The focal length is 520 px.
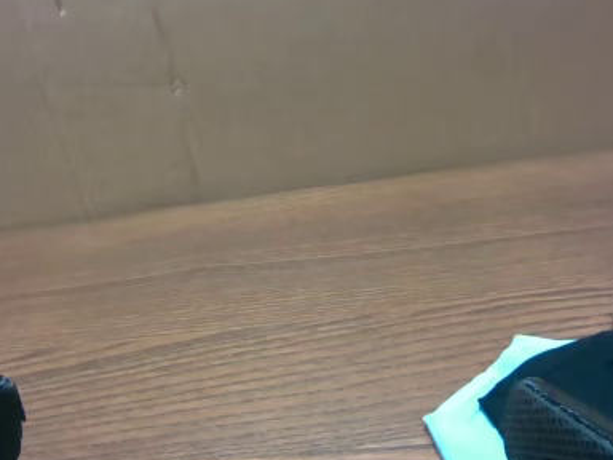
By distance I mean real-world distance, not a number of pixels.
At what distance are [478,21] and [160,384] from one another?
506mm

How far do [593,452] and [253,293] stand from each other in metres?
0.392

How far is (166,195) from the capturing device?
0.644 metres

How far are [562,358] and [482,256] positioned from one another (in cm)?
14.3

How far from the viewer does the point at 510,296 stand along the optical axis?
1.365 ft

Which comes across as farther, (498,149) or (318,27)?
(498,149)

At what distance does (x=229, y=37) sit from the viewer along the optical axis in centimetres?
56.9

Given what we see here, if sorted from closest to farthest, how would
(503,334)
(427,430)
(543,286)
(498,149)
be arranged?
(427,430) → (503,334) → (543,286) → (498,149)

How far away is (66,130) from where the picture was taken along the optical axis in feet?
1.940

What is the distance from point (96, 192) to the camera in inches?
24.83

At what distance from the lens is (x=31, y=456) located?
1.046ft

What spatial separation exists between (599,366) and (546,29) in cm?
42.6

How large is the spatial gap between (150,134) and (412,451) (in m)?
0.460

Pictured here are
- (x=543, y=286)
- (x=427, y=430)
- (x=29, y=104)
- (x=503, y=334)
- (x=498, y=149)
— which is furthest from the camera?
(x=498, y=149)

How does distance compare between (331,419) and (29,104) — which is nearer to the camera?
(331,419)

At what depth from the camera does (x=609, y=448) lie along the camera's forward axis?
0.236 ft

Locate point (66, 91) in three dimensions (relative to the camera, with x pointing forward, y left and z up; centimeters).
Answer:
(57.3, 27.8, 16.0)

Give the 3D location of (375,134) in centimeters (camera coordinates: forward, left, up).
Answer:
(63.7, -8.3, 11.6)

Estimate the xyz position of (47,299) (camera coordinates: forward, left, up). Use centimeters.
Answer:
(48.2, 25.1, -6.7)

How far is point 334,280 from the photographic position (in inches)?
18.05

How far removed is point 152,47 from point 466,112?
37.7 cm

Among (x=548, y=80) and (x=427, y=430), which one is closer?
(x=427, y=430)

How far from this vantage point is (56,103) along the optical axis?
0.577m
